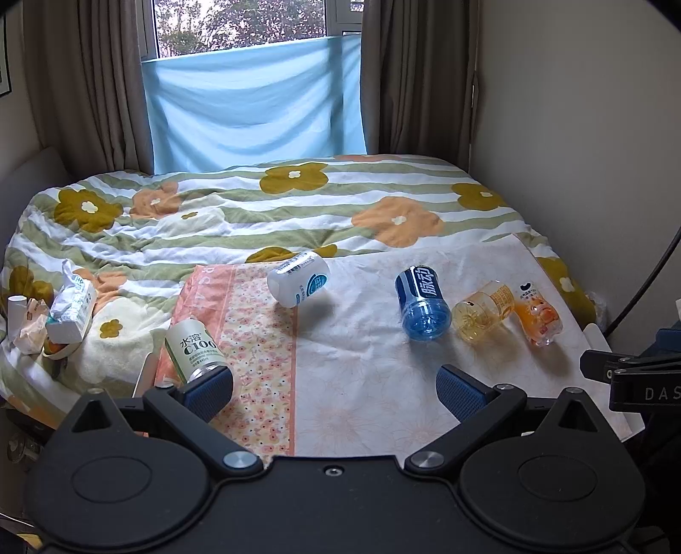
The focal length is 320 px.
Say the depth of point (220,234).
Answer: About 93.5 cm.
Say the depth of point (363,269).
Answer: About 51.4 cm.
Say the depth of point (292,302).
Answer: About 43.3 cm.
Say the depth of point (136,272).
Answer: About 83.4 cm.
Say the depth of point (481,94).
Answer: About 114.6 cm.
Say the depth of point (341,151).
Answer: About 157.6 cm.
